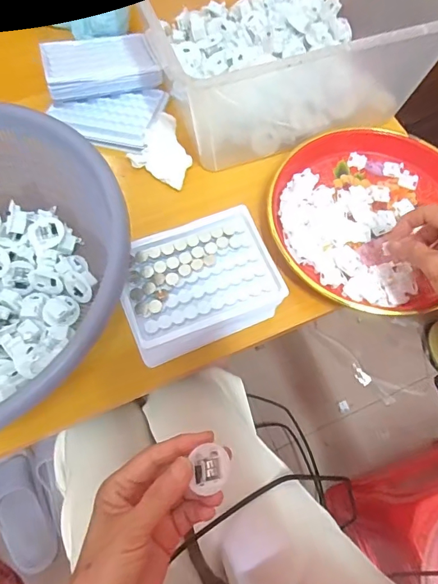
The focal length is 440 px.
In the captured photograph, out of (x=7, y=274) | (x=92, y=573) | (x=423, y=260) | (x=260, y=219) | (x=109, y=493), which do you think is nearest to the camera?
(x=92, y=573)

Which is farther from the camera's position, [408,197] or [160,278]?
[408,197]

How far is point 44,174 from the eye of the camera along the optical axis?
414mm

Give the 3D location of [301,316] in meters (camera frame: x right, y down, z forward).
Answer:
(0.084, 0.025, 0.446)

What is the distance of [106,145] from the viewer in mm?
483

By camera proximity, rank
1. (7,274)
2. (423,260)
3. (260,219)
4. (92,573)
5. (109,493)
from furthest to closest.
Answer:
(260,219) > (7,274) > (423,260) > (109,493) > (92,573)

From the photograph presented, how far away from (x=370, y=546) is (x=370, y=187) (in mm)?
550

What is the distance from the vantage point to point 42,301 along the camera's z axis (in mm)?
411

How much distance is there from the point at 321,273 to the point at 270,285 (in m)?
0.084

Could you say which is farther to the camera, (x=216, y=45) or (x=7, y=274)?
(x=216, y=45)

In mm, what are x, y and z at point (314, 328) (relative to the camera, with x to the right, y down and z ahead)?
(207, 79, 945)

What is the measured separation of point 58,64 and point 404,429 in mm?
826

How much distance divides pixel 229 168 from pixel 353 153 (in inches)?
5.64

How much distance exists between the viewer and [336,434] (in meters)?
0.852

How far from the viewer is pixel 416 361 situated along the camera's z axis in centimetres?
98.8

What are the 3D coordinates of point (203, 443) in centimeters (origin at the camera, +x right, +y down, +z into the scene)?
(-1.1, 10.4, 29.9)

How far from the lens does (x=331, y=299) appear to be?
0.409 metres

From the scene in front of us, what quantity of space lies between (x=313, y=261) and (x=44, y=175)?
274 millimetres

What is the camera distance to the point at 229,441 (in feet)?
1.438

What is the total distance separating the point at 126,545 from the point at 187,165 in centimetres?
37.3

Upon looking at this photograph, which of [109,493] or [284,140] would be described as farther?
[284,140]

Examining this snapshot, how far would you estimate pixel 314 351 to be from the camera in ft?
3.044

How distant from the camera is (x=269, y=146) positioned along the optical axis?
49.6 centimetres
